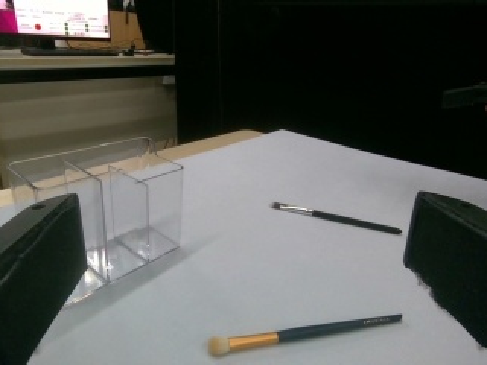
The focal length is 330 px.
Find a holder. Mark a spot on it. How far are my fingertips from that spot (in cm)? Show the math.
Where the fingertips would meet: at (240, 203), depth ≈ 11.4 cm
Holder: at (125, 181), depth ≈ 25.1 cm
Forward = object depth − fingertip depth = 25.1 − 11.4 = 13.7 cm
Right of the fingertips ≈ -7.6 cm
Down from the fingertips ≈ -0.8 cm
Total distance = √(forward² + right² + down²) = √(13.7² + (-7.6)² + (-0.8)²) = 15.7 cm
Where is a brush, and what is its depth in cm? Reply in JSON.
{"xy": [224, 345], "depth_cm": 22.2}
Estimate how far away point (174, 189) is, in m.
0.30
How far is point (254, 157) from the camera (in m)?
0.60
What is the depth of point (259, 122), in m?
1.61
